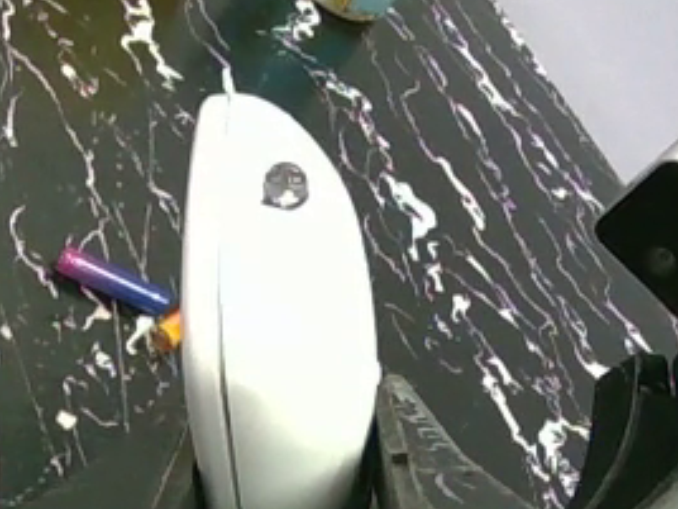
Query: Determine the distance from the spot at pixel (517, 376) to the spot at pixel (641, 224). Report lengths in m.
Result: 0.225 metres.
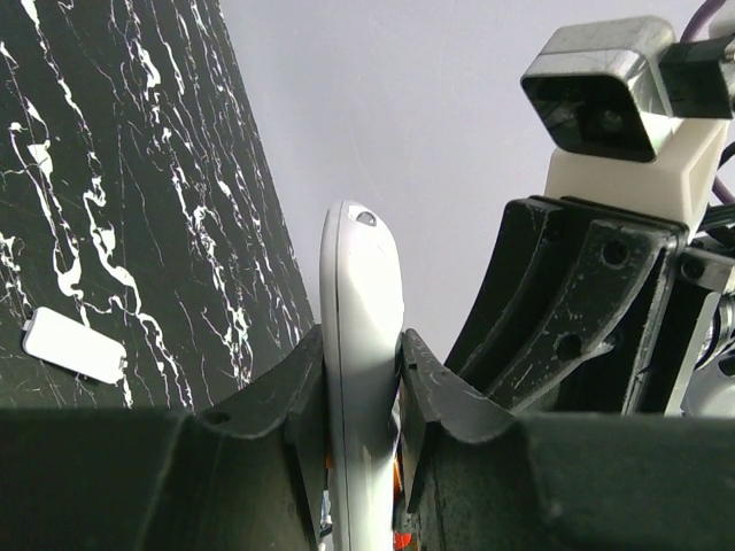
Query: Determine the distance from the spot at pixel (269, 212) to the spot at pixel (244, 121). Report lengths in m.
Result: 0.130 metres.
